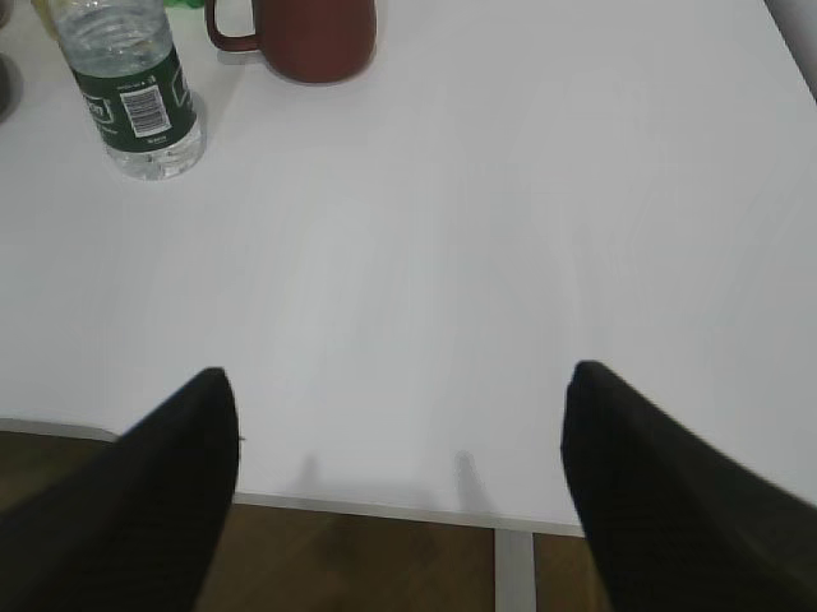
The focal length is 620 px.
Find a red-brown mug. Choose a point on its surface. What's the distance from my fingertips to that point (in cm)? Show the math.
Where the fingertips would meet: at (405, 414), depth ≈ 12.1 cm
Red-brown mug: at (315, 41), depth ≈ 37.4 cm
Forward = object depth - fingertip depth = 37.4 - 12.1 = 25.3 cm
Right of the fingertips ≈ -5.6 cm
Down from the fingertips ≈ -16.9 cm
Distance = √(forward² + right² + down²) = √(25.3² + (-5.6)² + (-16.9)²) = 30.9 cm
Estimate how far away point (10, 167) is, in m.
0.351
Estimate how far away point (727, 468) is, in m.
0.083
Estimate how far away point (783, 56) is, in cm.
42.5
